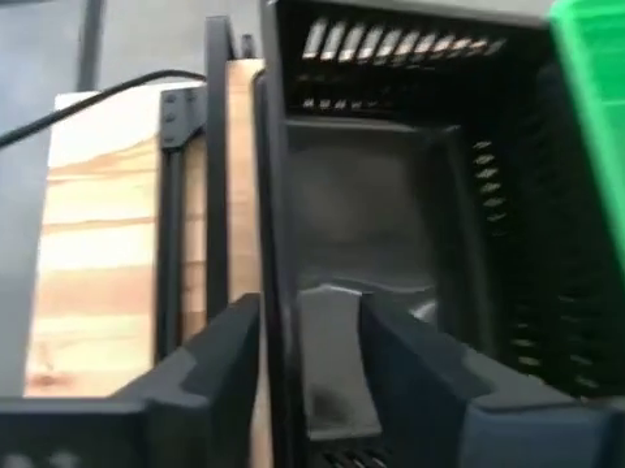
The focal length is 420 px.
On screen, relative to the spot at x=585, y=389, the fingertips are higher.
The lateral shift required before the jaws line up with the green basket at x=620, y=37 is 14.3 cm to the right.
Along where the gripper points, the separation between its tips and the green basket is 10.8 cm.
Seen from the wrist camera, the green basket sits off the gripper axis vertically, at 7.6 cm up.
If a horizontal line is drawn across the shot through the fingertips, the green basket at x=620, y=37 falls above it.
